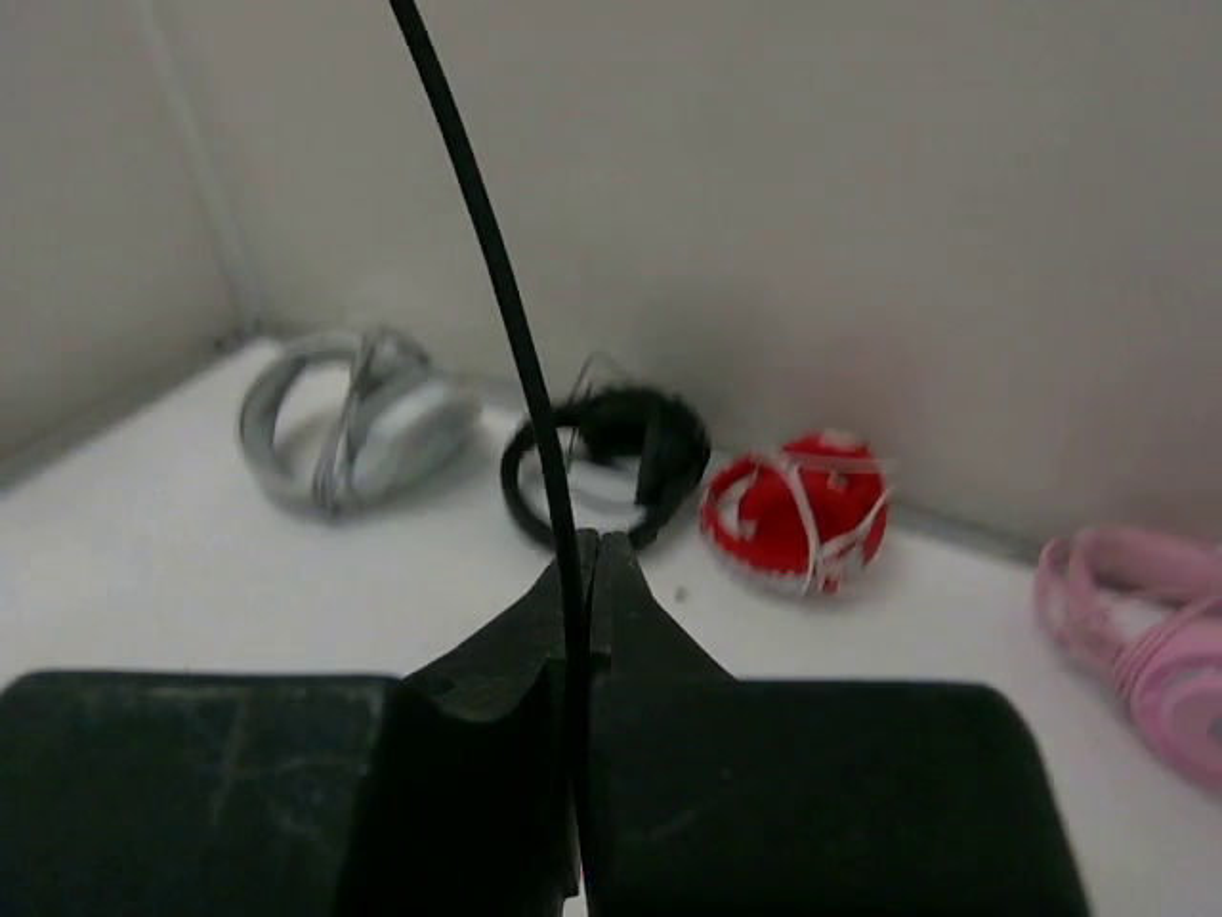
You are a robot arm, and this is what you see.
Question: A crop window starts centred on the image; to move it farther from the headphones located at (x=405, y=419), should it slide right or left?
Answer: right

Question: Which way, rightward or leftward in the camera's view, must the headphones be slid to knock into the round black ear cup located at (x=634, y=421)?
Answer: rightward

